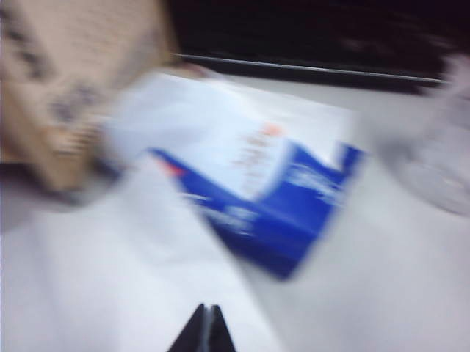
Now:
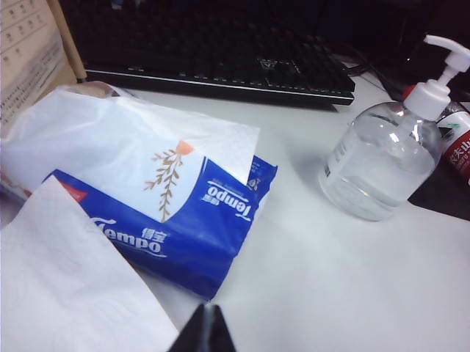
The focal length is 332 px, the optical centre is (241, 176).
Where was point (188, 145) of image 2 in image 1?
[277, 127]
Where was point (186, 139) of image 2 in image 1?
[276, 121]
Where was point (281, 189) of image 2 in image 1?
[366, 176]
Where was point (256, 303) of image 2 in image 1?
[336, 291]
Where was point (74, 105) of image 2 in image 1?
[169, 87]
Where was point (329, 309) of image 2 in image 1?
[414, 305]
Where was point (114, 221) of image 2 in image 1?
[204, 198]
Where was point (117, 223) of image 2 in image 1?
[206, 200]
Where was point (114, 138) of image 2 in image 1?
[205, 119]
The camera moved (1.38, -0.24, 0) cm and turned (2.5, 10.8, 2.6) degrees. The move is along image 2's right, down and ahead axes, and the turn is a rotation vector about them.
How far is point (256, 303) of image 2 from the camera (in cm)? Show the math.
Match in image 1: (336, 291)
Lens distortion: small
With the camera's turn undone = (336, 291) rotated by (-2.5, -10.8, -2.6) degrees = (277, 300)
Parallax in x = 277 - 256 = 21 px
Pixels from centre = 277 - 241 = 36 px
Depth = (focal length * move right - pixels from centre * move ahead) / parallax = (332 * 1.38 - 36 * 0) / 21 = (458.16 - 0) / 21 = 458.16 / 21 = 21.8 cm
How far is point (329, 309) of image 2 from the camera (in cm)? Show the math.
Match in image 1: (414, 305)
Lens distortion: small
With the camera's turn undone = (414, 305) rotated by (-2.5, -10.8, -2.6) degrees = (348, 305)
Parallax in x = 348 - 329 = 19 px
Pixels from centre = 348 - 241 = 107 px
Depth = (focal length * move right - pixels from centre * move ahead) / parallax = (332 * 1.38 - 107 * 0) / 19 = (458.16 - 0) / 19 = 458.16 / 19 = 24.1 cm
